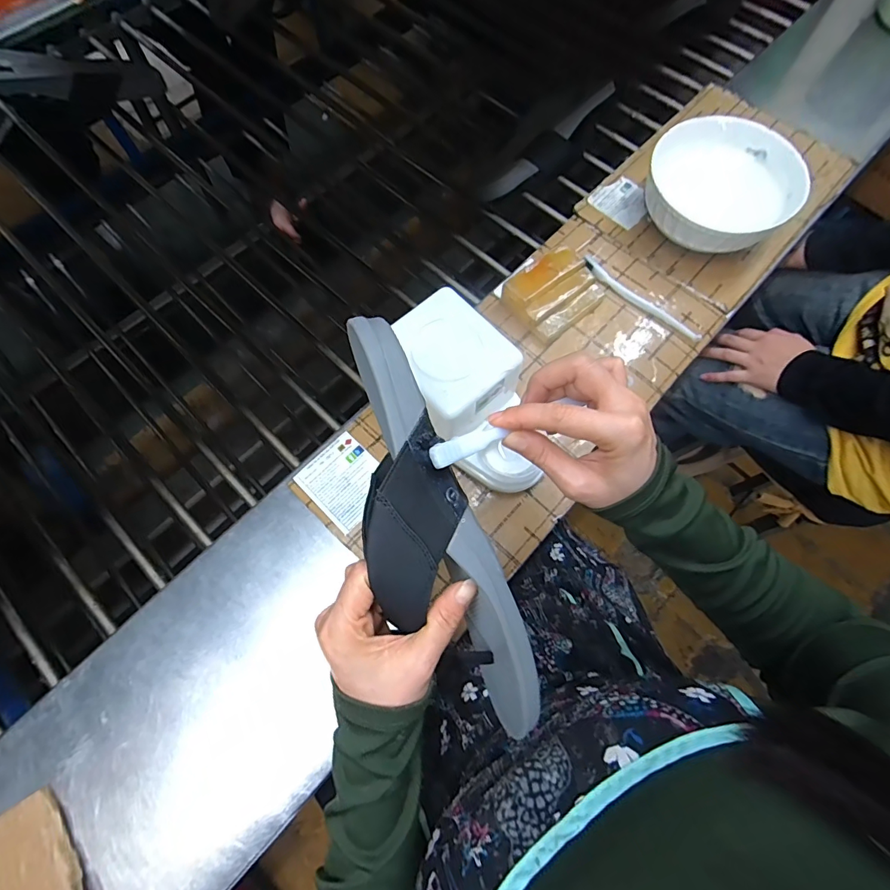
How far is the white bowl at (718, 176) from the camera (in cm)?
54.1
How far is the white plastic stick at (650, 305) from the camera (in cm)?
51.8
